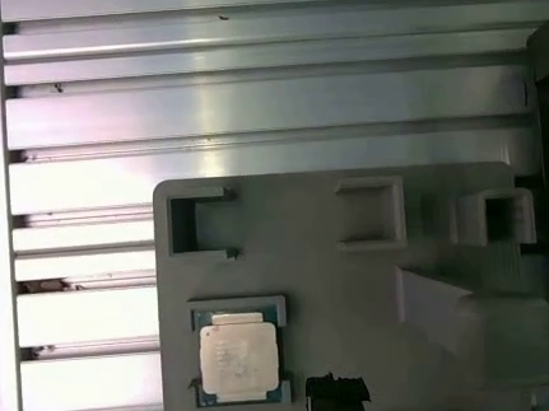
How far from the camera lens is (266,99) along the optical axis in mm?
310

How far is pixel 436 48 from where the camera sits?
1.008 ft

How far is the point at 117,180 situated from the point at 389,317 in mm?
183

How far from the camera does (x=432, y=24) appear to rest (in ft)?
1.011

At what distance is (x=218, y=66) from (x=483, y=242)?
0.610 feet

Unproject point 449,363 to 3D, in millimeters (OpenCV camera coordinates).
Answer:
(104, 94, 293)

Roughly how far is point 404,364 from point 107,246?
0.191 meters

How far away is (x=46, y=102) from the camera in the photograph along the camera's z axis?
1.032 feet

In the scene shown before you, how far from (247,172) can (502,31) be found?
0.598ft

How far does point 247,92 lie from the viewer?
310mm

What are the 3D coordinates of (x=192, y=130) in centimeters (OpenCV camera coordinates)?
(-4.9, -4.6, 31.0)

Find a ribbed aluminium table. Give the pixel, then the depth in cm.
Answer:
[280,22], 31.2 cm

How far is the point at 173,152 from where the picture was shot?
0.310m

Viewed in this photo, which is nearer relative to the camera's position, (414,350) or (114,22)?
(414,350)

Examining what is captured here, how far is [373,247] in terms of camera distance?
25.9 centimetres

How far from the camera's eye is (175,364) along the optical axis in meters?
0.297
